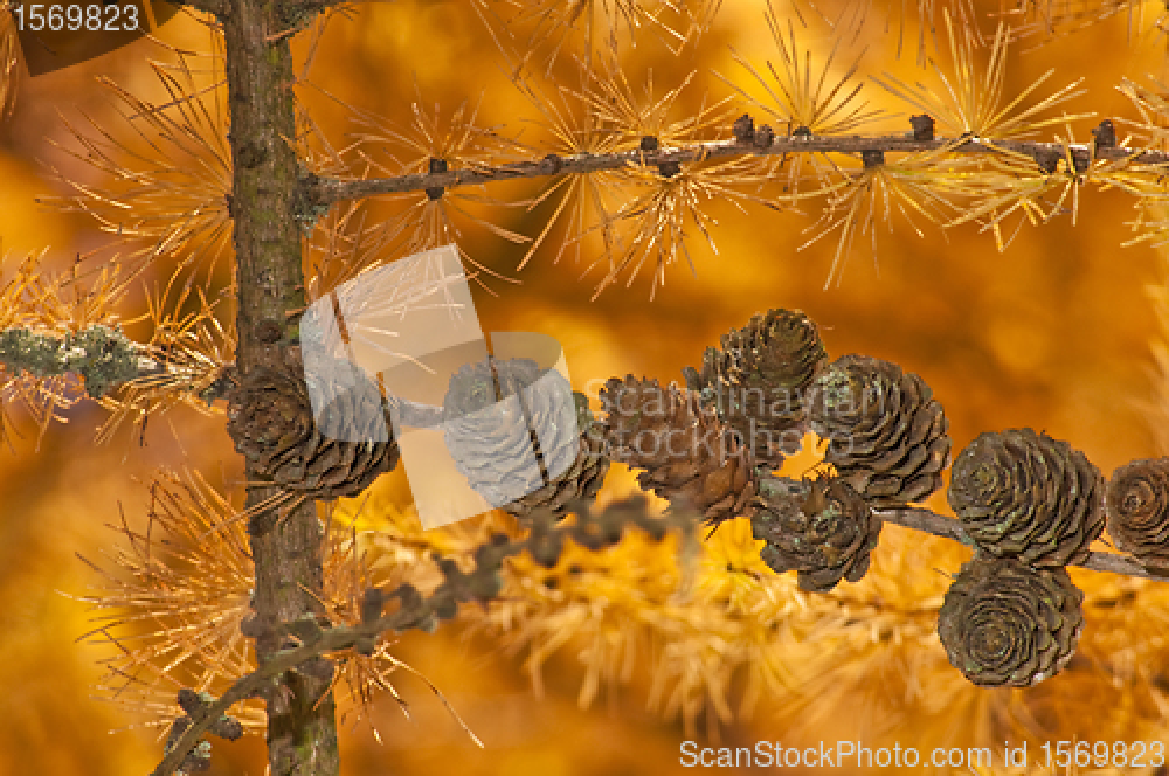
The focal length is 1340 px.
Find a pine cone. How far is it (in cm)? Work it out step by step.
Location: (302, 440)
Edge pixels: (227, 407), (396, 461)
Apparent span = sqrt((396 - 227)^2 + (461 - 407)^2) = 177 px
True span ≈ 3.1 cm
Depth = focal length * true span / apparent span = 1340 * 3.1 / 177 = 23.5 cm
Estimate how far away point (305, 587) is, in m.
0.27
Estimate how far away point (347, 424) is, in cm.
23.7
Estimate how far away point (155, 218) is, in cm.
28.7
